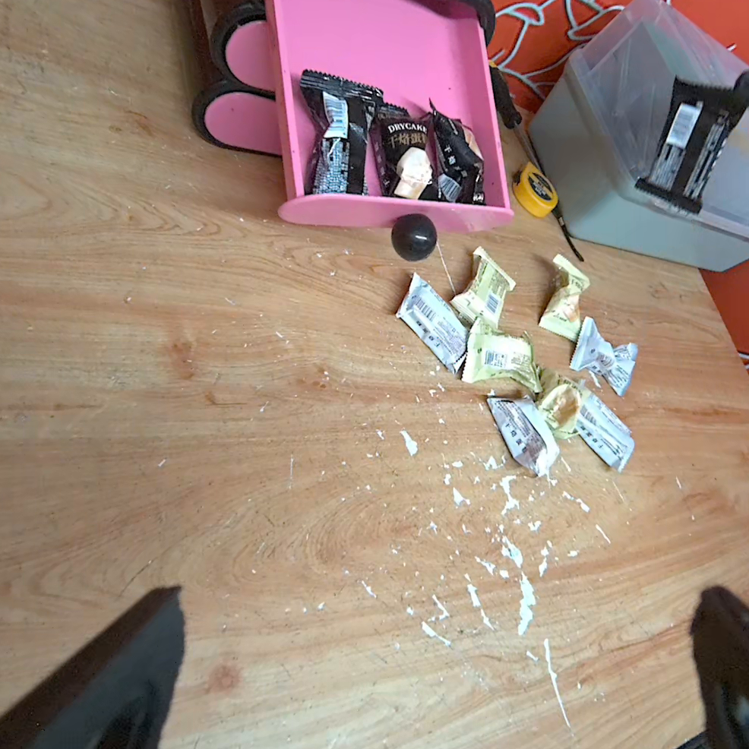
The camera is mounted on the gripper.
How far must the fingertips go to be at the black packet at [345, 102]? 295 mm
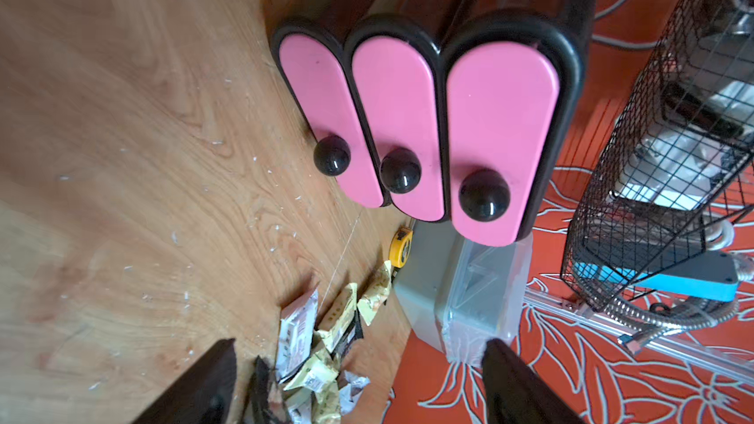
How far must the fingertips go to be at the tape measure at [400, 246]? 428 mm
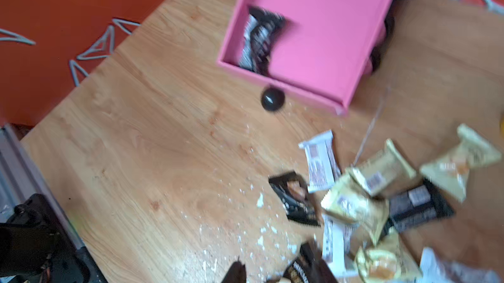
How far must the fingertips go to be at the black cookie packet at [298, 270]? 184 mm
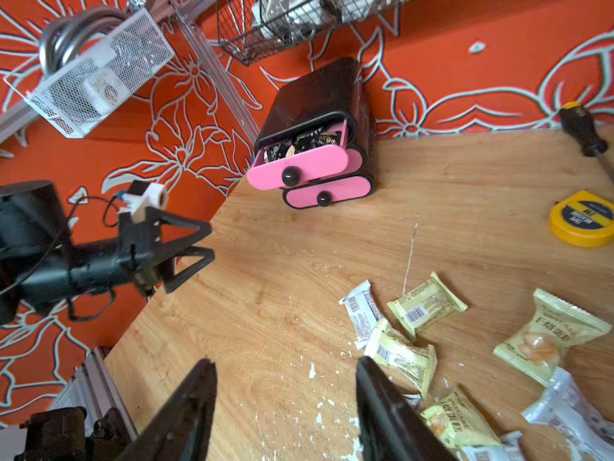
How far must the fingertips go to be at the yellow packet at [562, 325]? 312 mm
